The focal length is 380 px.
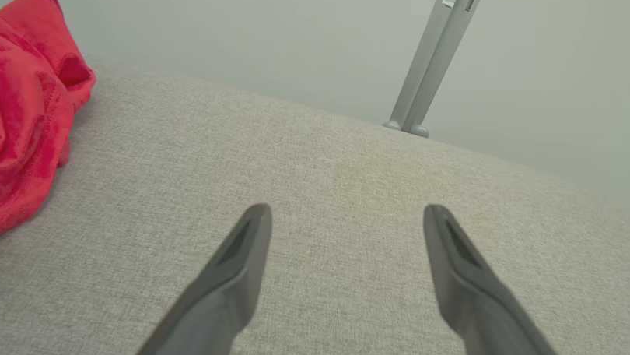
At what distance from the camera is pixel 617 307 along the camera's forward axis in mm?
262

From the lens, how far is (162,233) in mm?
223

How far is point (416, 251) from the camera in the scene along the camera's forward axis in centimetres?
26.0

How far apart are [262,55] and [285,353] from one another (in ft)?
1.986

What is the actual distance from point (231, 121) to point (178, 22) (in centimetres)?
42.5

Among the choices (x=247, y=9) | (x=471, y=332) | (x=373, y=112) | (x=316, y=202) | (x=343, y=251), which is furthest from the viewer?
(x=373, y=112)

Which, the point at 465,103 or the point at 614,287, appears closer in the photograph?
the point at 614,287

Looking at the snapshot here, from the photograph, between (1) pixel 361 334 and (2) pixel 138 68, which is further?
(2) pixel 138 68

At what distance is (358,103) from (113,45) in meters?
0.456

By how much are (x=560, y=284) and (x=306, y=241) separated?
19.2 cm

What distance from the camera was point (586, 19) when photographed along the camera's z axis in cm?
63.5

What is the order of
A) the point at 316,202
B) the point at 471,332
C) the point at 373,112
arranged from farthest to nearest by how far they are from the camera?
the point at 373,112 → the point at 316,202 → the point at 471,332

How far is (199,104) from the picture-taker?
36.1cm

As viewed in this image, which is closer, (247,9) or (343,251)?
(343,251)

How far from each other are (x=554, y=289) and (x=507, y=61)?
0.550m

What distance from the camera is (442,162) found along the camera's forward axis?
38.8cm

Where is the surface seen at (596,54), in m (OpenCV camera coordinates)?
(0.514, -0.225, 0.667)

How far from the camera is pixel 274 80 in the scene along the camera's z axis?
72.5cm

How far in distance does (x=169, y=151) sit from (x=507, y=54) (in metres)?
0.637

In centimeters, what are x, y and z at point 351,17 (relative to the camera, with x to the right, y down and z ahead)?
(6.2, -27.2, 65.5)

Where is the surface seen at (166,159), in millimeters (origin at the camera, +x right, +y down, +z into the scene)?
(-105, -13, 277)

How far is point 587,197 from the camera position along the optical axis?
1.378ft

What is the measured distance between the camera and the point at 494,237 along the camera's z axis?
0.964 feet
